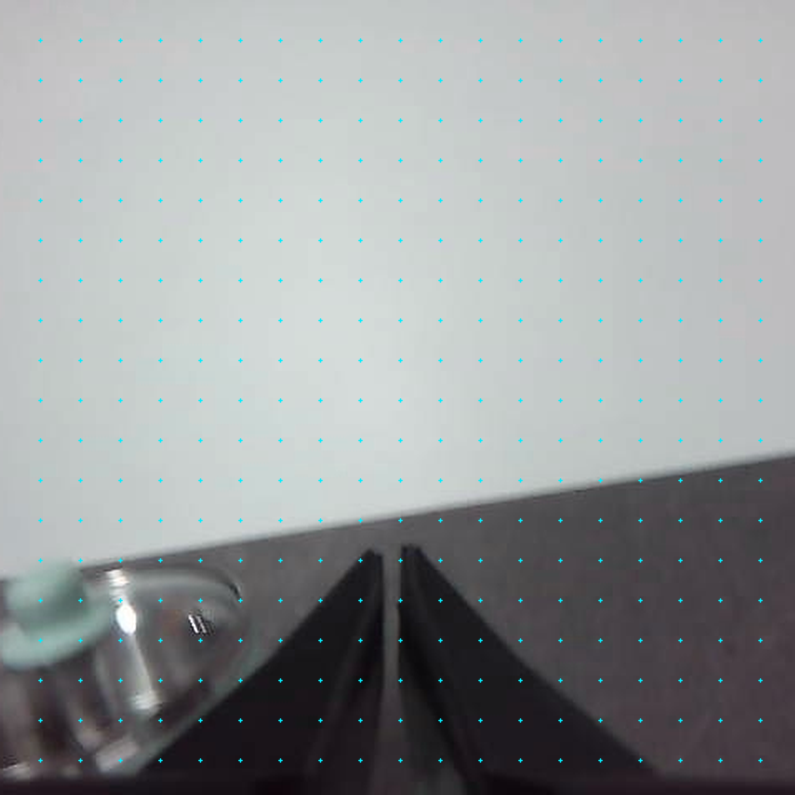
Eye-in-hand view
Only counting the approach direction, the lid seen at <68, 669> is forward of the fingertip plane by 16.7 cm.
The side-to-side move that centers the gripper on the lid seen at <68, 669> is 14.4 cm to the left.
